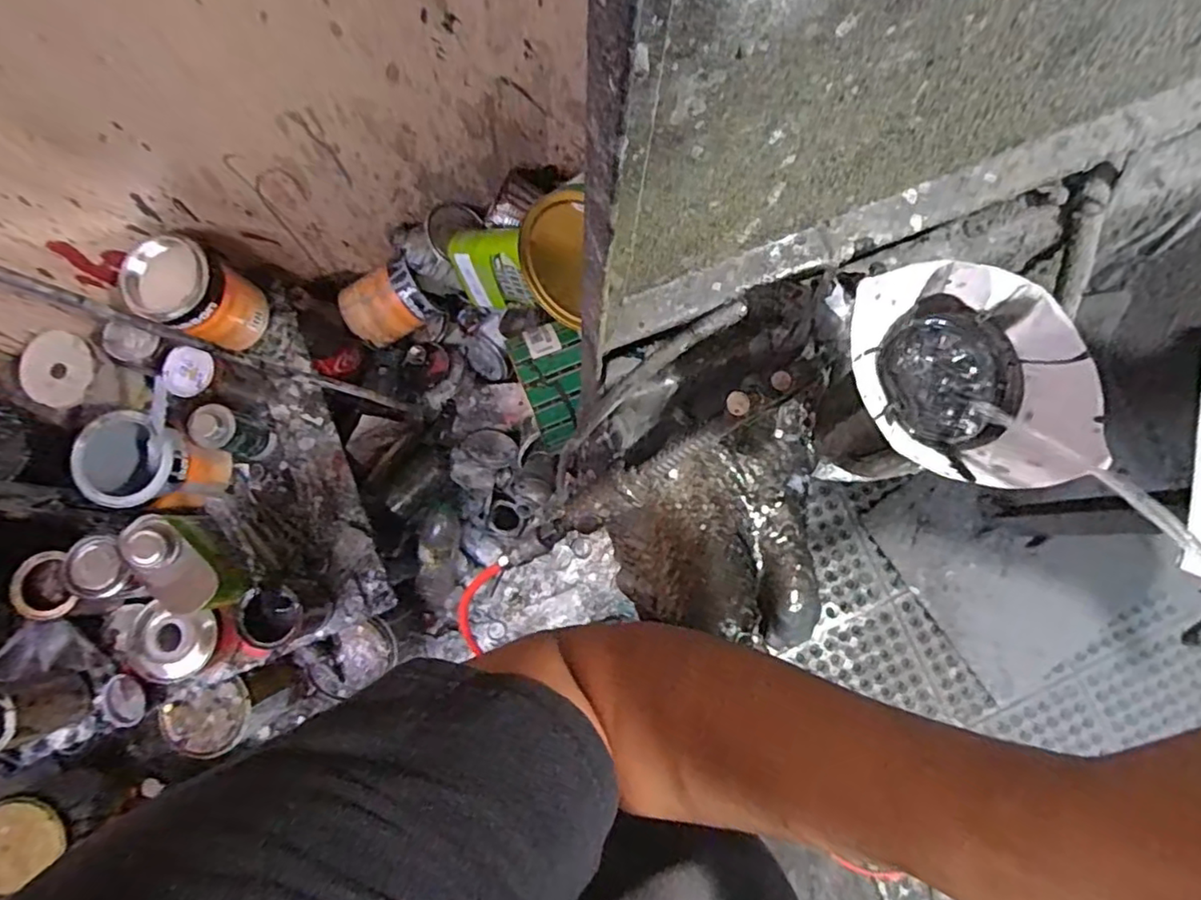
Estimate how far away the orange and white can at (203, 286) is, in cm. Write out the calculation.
Edge pixels: (122, 260), (271, 318)
Actual size ≈ 20.5 cm
Size in the image = √((271 - 122)² + (318 - 260)²) = 160 px
Focal length ≈ 620 px
Depth = focal length × actual size / size in the image = 620 × 20.5 / 160 = 79.4 cm
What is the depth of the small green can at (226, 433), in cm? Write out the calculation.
Edge pixels: (188, 416), (274, 450)
Actual size ≈ 11.7 cm
Size in the image = √((274 - 188)² + (450 - 416)²) = 92 px
Depth = focal length × actual size / size in the image = 620 × 11.7 / 92 = 78.8 cm
